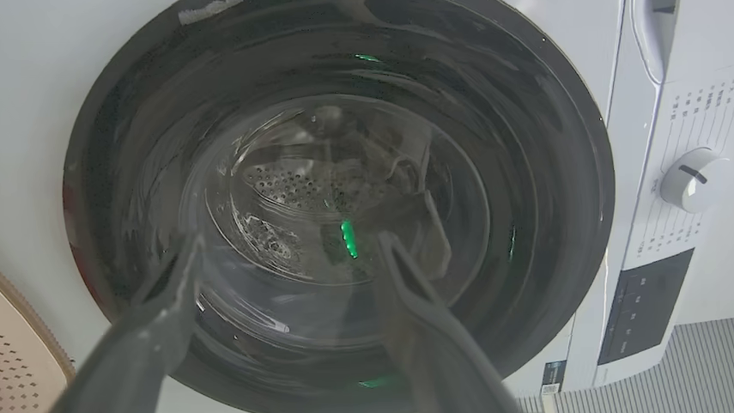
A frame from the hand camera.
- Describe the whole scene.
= A gripper with two dark fingers is in front of the closed door of a white front-loading washing machine. The machine's control panel, with a dial and a dark display, runs along the right side. Part of a beige container with small holes shows at the lower left.
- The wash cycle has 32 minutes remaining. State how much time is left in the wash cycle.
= There are 32 minutes left in the wash cycle.
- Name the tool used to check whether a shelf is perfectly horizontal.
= A spirit level
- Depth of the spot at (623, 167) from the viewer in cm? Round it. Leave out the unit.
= 42
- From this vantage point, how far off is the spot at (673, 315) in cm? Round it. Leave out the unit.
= 56
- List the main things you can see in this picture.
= A white front-loading washing machine with a dark round door, a white dial, a dark display panel, part of a beige perforated container and two dark gripper fingers are visible.
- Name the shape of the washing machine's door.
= Round
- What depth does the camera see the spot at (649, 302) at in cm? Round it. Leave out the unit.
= 53
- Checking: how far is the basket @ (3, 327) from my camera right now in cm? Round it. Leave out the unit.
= 40
